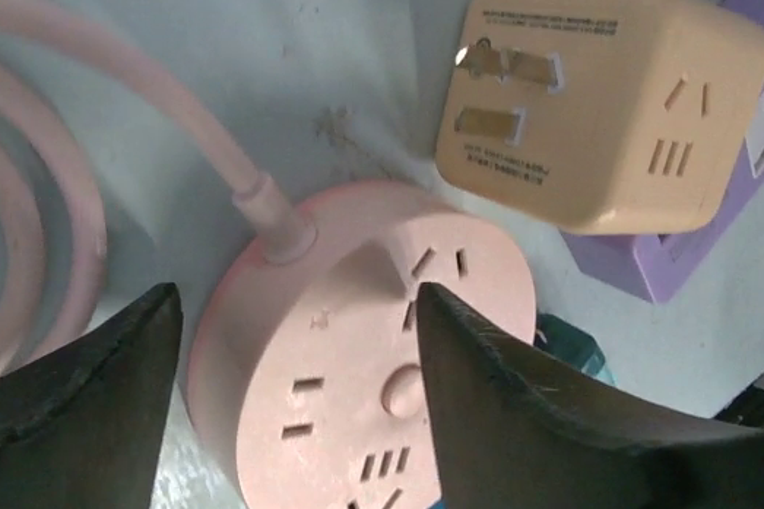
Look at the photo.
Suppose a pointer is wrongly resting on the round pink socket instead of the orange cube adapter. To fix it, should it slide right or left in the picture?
Right.
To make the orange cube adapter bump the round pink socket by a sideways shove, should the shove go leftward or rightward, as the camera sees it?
Leftward.
